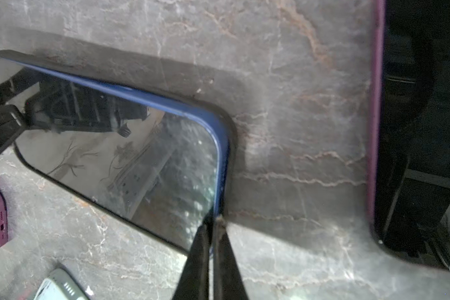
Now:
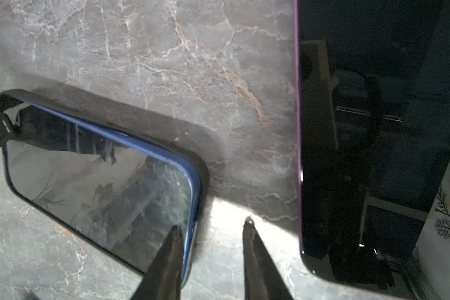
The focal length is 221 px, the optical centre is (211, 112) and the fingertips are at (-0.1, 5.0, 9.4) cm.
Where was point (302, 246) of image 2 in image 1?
[372, 215]
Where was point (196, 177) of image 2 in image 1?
[223, 134]
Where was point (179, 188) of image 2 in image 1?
[202, 148]
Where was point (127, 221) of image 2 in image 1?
[144, 188]
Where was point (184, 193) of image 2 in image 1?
[209, 153]
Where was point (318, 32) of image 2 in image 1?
out of view
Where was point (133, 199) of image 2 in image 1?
[148, 165]
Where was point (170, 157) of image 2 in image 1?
[187, 110]
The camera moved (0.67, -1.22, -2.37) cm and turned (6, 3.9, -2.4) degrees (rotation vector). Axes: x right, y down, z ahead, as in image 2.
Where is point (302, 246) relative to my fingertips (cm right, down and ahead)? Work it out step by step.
Match in image 1: (372, 215)
Lens distortion: small
Without the rotation = (372, 215) rotated by (-6, -3.9, 2.4) degrees = (353, 246)
Disparity in x = 353 - 302 = 51 px
Pixels from centre = 353 - 211 = 142 px
Depth = (focal length * move right - pixels from centre * move ahead) / disparity = (221 * 0.67 - 142 * (-2.37)) / 51 = (148.07 - (-336.54)) / 51 = 484.61 / 51 = 9.5 cm
Right of the camera ~ 3.9 cm
Down from the camera ~ 5.4 cm
Offset = (right, down, depth) - fingertips = (3.9, 5.4, 9.5) - (-0.1, 5.0, 9.4) = (4.0, 0.4, 0.1) cm
Would closing now pinch that exact spot? maybe
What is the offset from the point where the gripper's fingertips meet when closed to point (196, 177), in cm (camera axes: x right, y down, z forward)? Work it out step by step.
Match in image 1: (223, 134)
Lens distortion: small, but non-square pixels can throw off triangulation
Depth by eye ~ 10.0 cm
Right of the camera ~ -0.7 cm
Down from the camera ~ 2.7 cm
Offset = (right, down, depth) - fingertips = (-0.7, 2.7, 10.0) - (-0.1, 5.0, 9.4) = (-0.6, -2.3, 0.6) cm
Would closing now pinch that exact spot? no
